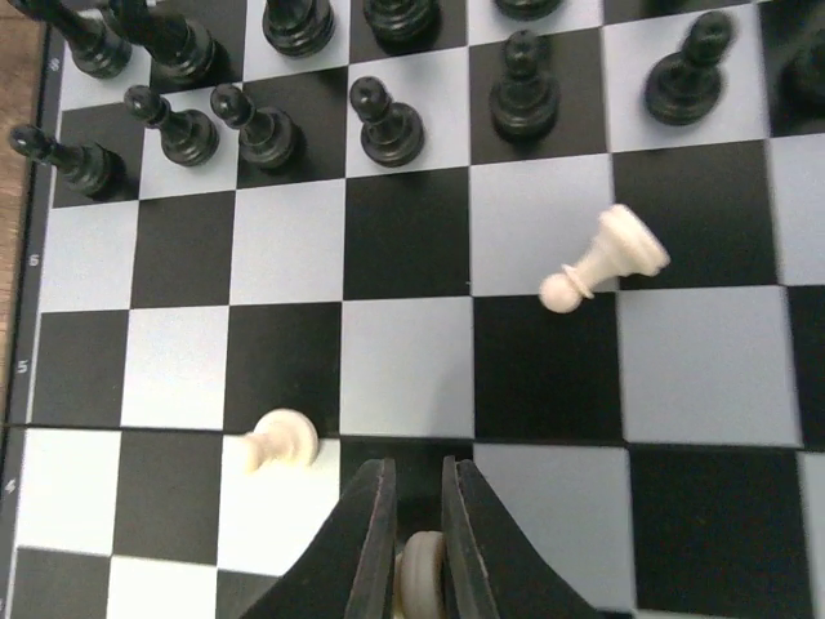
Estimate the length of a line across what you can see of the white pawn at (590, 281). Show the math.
Real size ≈ 2.4 cm
Edges: (559, 312), (646, 226)
Size in pixels = √((646 − 559)² + (312 − 226)²) = 122 px
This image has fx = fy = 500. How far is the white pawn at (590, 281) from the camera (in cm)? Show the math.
Depth = focal length × real size ÷ size in pixels = 500 × 2.4 ÷ 122 = 9.8 cm
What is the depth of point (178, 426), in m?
0.13
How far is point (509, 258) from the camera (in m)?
0.12
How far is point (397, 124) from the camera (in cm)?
11.6
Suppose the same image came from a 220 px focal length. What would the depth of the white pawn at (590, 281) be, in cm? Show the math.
Depth = focal length × real size ÷ size in pixels = 220 × 2.4 ÷ 122 = 4.3 cm
